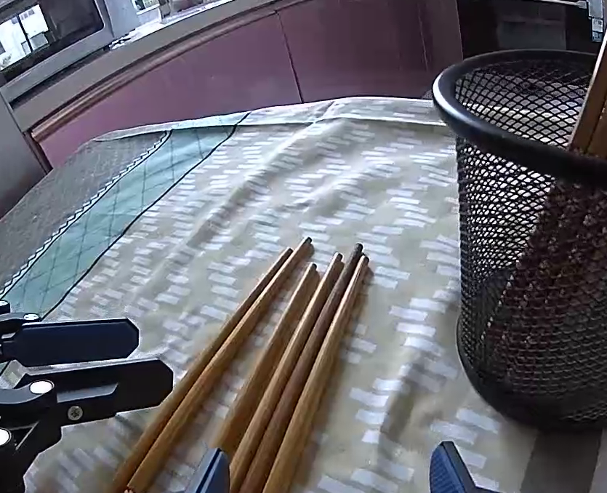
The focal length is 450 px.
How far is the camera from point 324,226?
0.238 m

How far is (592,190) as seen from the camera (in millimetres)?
71

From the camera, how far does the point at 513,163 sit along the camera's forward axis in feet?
0.263

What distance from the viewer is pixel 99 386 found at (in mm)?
133

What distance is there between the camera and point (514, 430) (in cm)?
12.5

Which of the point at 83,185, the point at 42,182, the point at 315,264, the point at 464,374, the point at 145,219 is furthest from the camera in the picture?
the point at 42,182

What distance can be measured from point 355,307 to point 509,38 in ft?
7.730

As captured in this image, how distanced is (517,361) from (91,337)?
162mm

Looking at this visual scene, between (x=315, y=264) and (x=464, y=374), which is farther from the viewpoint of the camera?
(x=315, y=264)

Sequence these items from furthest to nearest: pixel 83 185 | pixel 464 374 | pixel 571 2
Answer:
pixel 571 2
pixel 83 185
pixel 464 374

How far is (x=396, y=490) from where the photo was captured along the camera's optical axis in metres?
0.120

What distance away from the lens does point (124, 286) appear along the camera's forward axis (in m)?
0.248

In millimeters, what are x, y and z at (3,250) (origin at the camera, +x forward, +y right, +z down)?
(366, -290, -13)

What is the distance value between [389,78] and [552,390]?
1.815 metres

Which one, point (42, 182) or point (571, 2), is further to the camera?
point (571, 2)

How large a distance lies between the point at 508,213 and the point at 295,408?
10.1 cm

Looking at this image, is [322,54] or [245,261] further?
[322,54]

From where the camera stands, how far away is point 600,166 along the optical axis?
67mm

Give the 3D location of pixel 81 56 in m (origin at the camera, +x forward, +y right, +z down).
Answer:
(0.853, -0.488, -0.451)

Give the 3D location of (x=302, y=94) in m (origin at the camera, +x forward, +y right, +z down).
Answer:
(1.256, -0.008, -0.448)

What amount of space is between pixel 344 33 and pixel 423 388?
1484 millimetres

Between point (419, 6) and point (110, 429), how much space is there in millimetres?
2279

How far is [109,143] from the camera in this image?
0.489 m
